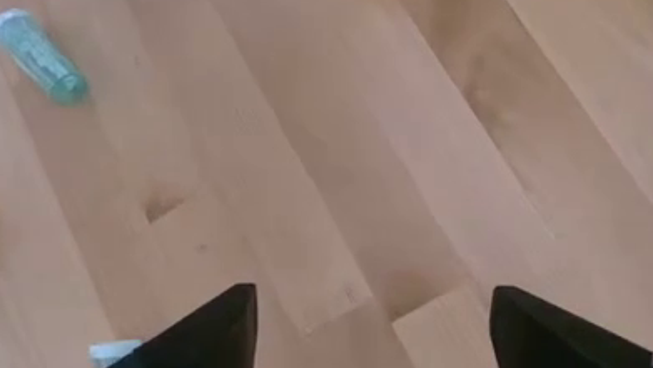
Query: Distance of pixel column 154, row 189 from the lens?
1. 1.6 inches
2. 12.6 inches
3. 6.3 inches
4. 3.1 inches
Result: 2. 12.6 inches
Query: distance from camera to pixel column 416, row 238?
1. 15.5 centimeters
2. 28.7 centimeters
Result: 2. 28.7 centimeters
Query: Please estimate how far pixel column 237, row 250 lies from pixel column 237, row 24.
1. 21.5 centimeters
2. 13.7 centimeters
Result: 2. 13.7 centimeters
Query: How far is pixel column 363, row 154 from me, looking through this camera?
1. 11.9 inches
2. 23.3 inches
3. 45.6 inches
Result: 1. 11.9 inches
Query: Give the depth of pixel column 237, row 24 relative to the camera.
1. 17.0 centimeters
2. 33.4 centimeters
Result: 2. 33.4 centimeters
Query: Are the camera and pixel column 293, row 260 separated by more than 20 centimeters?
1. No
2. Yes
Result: 2. Yes
